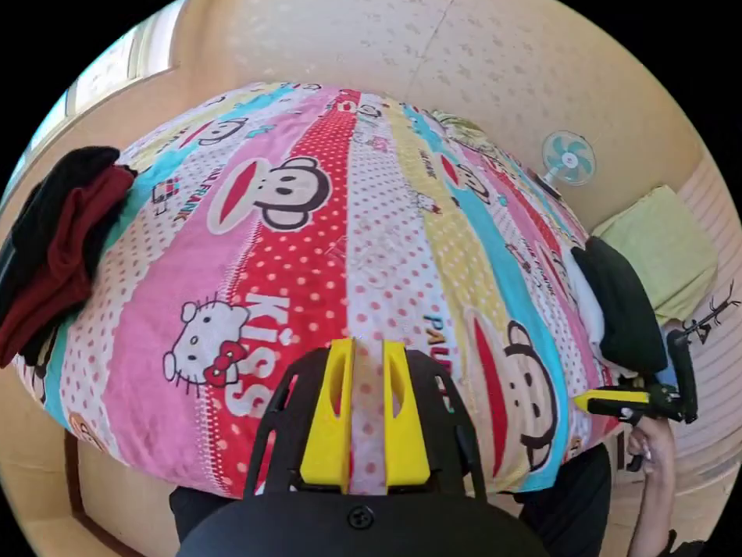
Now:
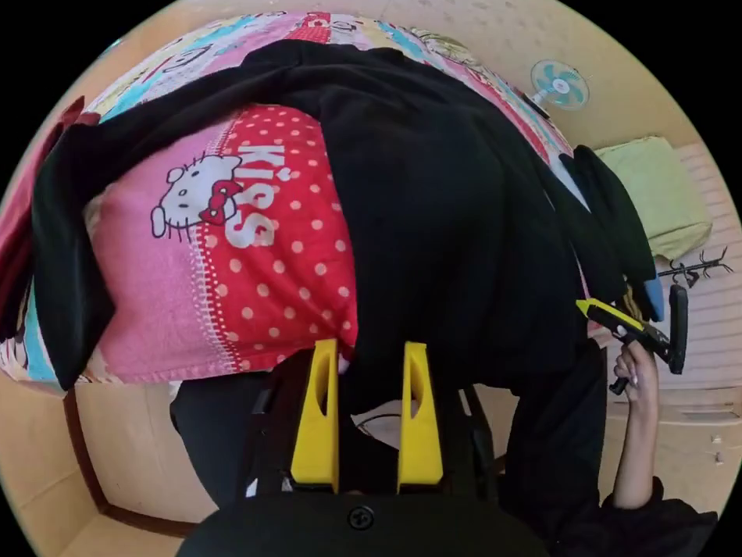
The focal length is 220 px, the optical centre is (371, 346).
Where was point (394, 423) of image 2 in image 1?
hidden
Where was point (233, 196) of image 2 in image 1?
[237, 362]
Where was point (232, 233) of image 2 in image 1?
[231, 401]
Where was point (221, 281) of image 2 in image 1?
[221, 439]
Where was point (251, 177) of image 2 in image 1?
[256, 339]
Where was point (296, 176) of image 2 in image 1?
[295, 338]
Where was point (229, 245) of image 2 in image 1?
[228, 411]
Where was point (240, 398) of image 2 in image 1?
hidden
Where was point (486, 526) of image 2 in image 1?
on the gripper
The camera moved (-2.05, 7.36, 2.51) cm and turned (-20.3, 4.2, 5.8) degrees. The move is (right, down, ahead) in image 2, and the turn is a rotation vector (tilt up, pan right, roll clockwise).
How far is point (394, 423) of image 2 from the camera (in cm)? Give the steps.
In image 1: hidden, so can't triangulate
Depth ≈ 88.8 cm
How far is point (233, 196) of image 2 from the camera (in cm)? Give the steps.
In image 1: (237, 362)
Lens distortion: too large to triangulate
Depth ≈ 11.5 cm
